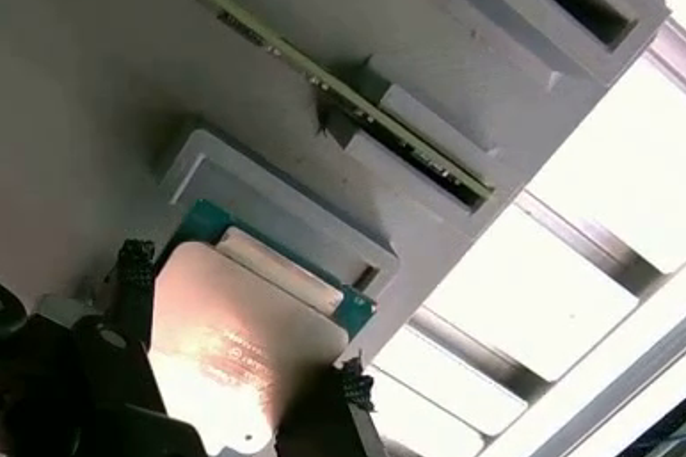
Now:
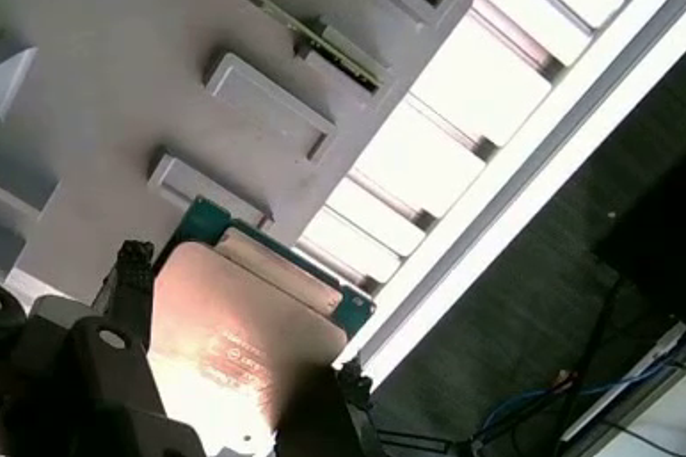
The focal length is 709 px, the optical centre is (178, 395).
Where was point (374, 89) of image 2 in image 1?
[475, 201]
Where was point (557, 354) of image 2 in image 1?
hidden
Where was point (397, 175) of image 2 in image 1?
[488, 318]
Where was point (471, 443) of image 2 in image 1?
out of view
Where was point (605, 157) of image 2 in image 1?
hidden
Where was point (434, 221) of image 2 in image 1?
[543, 385]
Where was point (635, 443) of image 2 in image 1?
out of view
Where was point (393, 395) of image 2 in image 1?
hidden
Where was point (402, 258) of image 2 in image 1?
[486, 438]
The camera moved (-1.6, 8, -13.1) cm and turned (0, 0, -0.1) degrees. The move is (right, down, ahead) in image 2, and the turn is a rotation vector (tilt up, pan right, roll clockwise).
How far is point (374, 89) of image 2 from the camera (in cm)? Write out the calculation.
Same point in image 1: (475, 201)
Lens distortion: small
With the camera's turn undone = (475, 201) rotated by (0, 0, 0.1) degrees = (475, 202)
Shift in y = 202 - 89 = 113 px
Pixels from centre = 202 - 395 = -193 px
Depth = (focal length × move down - pixels from centre × move ahead) / shift = (709 × 8 - (-193) × (-13.1)) / 113 = (5672 - 2528.3) / 113 = 3143.7 / 113 = 27.8 cm
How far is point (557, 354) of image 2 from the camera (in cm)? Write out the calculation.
Same point in image 1: hidden, so can't triangulate
Estimated depth ≈ 134.4 cm
